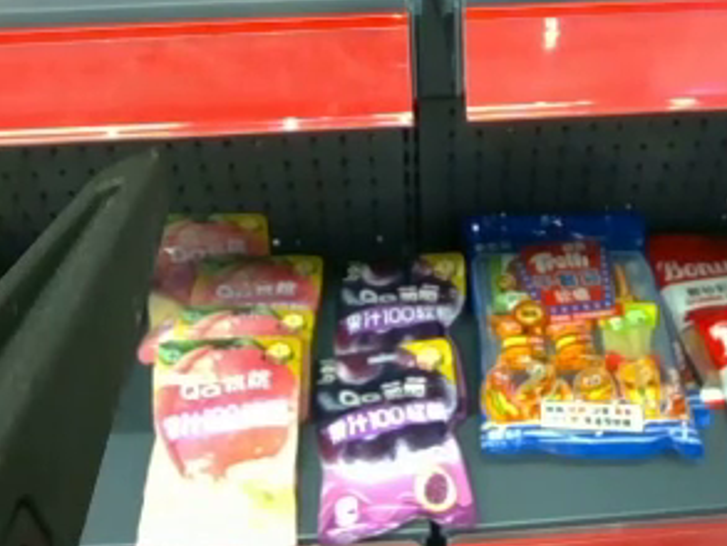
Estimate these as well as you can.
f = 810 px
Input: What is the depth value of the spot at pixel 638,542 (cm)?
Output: 56.7 centimetres
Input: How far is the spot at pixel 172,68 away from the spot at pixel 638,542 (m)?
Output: 0.464 metres
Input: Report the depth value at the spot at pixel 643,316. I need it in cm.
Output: 64.2 centimetres
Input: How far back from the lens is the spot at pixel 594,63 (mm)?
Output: 278 millimetres
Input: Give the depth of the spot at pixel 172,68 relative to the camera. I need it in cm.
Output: 28.4 centimetres
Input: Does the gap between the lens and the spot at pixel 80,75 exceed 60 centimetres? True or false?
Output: false
